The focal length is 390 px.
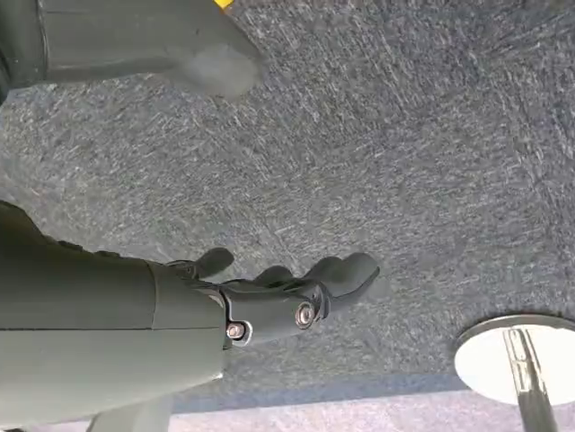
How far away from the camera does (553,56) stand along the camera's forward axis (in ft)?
1.945

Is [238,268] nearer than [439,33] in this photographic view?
No

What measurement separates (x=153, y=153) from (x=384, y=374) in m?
0.913

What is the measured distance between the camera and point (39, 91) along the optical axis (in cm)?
79.3

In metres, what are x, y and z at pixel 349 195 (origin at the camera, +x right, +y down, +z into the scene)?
(0.127, -0.042, 0.809)

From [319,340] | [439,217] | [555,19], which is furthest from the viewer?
[319,340]

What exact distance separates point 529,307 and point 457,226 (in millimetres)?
294

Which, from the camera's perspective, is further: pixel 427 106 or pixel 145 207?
pixel 145 207

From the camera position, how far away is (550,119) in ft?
2.119

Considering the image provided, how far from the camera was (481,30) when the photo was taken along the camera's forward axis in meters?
0.587

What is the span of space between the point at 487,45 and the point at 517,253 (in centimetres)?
43.5

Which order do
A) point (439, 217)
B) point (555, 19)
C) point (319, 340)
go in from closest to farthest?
1. point (555, 19)
2. point (439, 217)
3. point (319, 340)

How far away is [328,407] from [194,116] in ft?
3.579

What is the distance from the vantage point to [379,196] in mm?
796

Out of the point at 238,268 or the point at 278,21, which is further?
the point at 238,268

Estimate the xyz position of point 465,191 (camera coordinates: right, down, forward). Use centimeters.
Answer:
(33.7, -4.7, 75.2)

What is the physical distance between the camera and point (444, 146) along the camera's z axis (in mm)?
707

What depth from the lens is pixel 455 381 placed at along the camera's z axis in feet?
3.697

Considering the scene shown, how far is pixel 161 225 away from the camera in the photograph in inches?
37.93

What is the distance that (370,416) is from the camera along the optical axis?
133.4 centimetres

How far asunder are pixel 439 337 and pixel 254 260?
0.520 metres

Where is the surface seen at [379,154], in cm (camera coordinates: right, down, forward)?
(17.2, -11.6, 74.1)

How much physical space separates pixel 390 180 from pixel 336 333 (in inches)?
20.46
